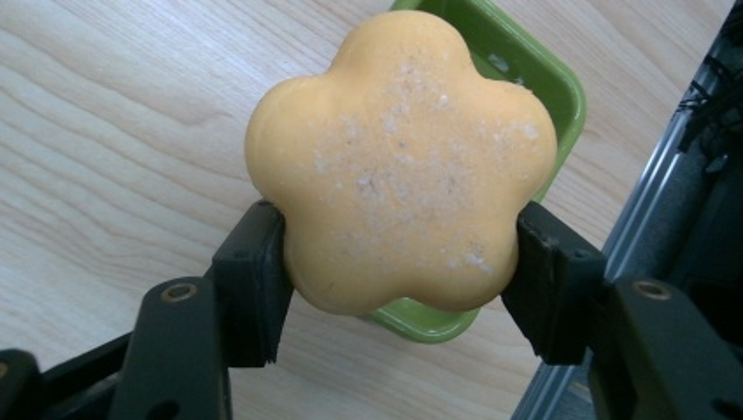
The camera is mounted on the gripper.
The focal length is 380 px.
1. Does the width of the flower soap @ (x=403, y=161) exceed 1 inch?
yes
2. For this image, determine the depth of the flower soap @ (x=403, y=161). A rough figure will do. Tell me briefly.
Seen from the camera, the flower soap @ (x=403, y=161) lies at a depth of 3 inches.
